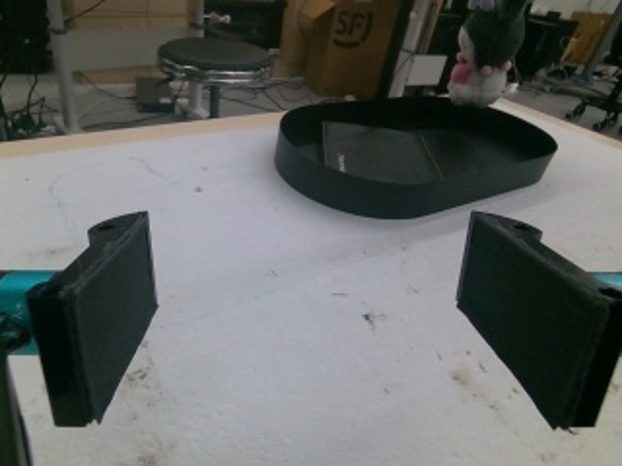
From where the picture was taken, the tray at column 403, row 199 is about 30.6cm away.
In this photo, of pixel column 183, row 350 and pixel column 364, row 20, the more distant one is pixel column 364, row 20.
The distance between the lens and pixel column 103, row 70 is 218.0cm.
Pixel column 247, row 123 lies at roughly 42.5cm from the camera.
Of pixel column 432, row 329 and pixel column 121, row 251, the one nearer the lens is pixel column 121, row 251.
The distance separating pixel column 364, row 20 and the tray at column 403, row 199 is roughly 239.7cm.
